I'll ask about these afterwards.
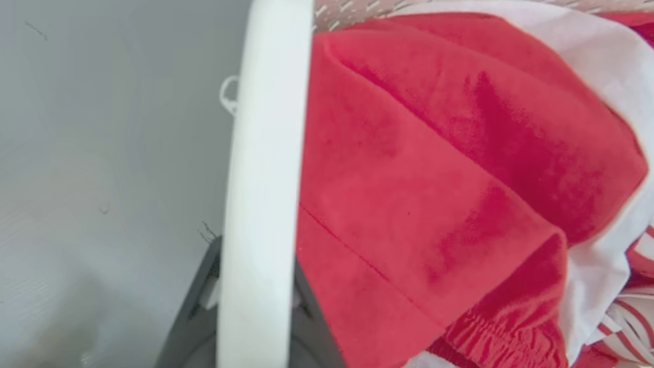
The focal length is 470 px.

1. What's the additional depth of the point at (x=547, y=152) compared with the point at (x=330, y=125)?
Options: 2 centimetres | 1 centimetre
2 centimetres
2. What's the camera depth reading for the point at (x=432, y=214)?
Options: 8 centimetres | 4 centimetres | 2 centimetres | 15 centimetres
15 centimetres
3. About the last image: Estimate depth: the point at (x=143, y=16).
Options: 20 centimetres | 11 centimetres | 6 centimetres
20 centimetres
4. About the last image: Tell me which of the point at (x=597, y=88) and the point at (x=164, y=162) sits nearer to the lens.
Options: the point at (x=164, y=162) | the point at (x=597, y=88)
the point at (x=597, y=88)
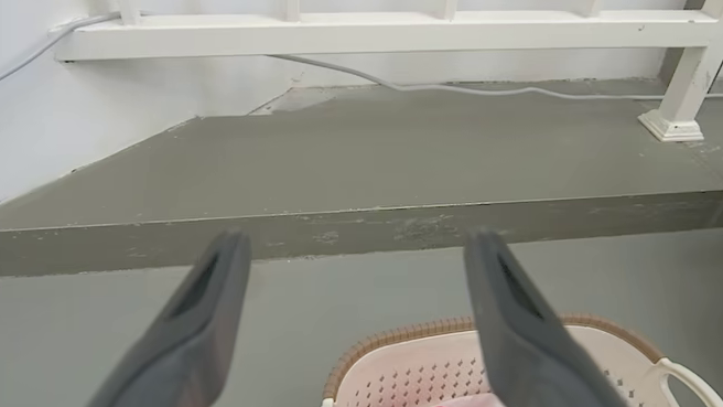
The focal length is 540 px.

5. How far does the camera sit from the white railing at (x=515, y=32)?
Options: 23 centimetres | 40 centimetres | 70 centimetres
70 centimetres
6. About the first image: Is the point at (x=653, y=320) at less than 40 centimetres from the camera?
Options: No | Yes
Yes
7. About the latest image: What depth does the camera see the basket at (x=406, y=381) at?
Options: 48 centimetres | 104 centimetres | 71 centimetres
48 centimetres
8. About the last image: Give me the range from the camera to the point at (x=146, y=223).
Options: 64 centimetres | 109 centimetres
64 centimetres
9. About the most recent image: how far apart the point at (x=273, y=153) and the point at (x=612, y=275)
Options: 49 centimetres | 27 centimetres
49 centimetres
